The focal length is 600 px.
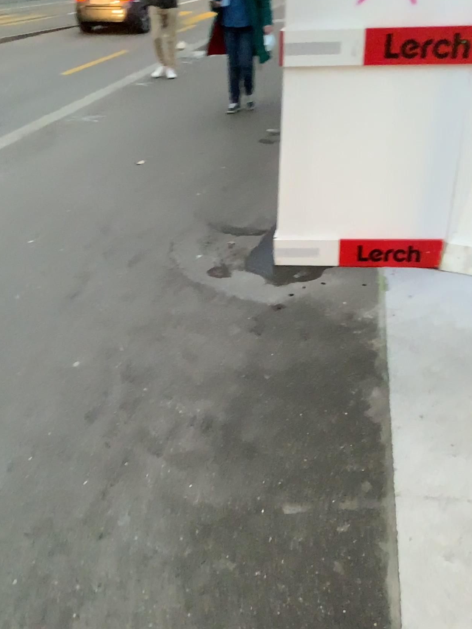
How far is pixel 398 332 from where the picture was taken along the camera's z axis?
2547mm

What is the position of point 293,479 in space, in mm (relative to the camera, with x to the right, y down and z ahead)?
(175, 502, 1838)

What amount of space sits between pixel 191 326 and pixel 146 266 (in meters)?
0.69

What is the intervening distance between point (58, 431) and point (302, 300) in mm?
1270

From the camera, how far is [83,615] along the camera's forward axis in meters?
1.47

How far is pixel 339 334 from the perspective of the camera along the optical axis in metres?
2.54

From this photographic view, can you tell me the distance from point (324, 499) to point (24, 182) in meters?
3.76

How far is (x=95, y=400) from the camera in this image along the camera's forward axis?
2.23 meters

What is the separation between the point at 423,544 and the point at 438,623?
23 cm

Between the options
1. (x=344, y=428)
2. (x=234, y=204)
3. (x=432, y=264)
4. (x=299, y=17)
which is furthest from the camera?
(x=234, y=204)

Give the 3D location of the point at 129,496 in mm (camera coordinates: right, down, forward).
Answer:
(-321, 547, 1805)

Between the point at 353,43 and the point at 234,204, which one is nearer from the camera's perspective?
the point at 353,43

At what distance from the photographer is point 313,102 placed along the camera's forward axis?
2.74 meters

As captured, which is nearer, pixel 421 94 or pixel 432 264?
pixel 421 94

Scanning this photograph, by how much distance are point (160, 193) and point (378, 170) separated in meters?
1.84

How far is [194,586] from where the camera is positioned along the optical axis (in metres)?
1.54

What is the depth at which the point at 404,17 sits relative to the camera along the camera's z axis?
2.50 metres

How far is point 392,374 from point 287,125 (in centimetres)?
128

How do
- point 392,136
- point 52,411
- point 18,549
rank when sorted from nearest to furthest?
point 18,549 < point 52,411 < point 392,136

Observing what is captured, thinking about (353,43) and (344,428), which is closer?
(344,428)

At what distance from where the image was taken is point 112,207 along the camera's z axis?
159 inches

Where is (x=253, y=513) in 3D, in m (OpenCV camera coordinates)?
(0.05, 0.57, 1.73)

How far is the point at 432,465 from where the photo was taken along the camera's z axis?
1878 mm
